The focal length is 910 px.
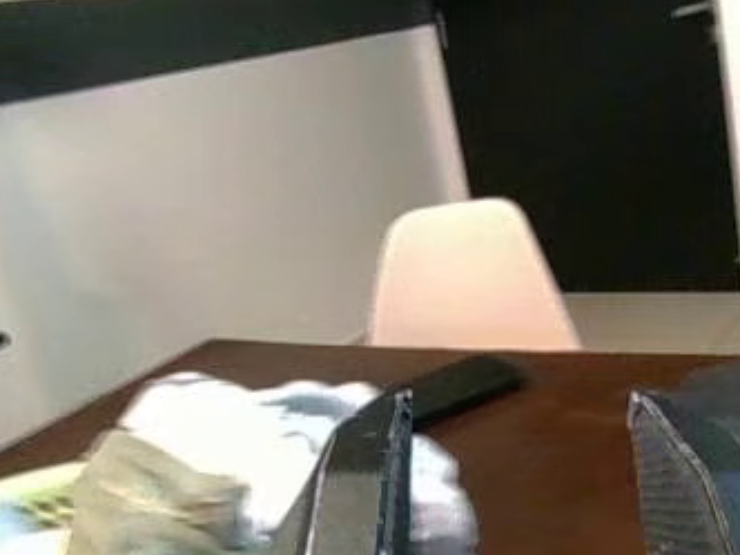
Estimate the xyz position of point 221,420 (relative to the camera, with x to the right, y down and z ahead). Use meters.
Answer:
(-0.066, 0.065, 0.416)

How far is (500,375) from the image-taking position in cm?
71.0

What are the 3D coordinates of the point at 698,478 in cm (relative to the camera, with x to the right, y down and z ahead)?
(3.2, 2.0, 8.6)

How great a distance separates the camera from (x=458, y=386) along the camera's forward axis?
707 millimetres

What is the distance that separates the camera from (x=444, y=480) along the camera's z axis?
1.376 ft

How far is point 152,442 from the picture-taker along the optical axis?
0.402 metres

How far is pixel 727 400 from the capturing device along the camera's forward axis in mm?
544

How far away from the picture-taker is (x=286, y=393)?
1.496 feet

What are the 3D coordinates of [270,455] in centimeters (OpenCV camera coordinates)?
(-4.2, 7.7, 39.0)

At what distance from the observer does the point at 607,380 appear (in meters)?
0.663

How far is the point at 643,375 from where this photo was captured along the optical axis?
2.135 ft

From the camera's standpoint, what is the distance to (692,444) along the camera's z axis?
92 mm
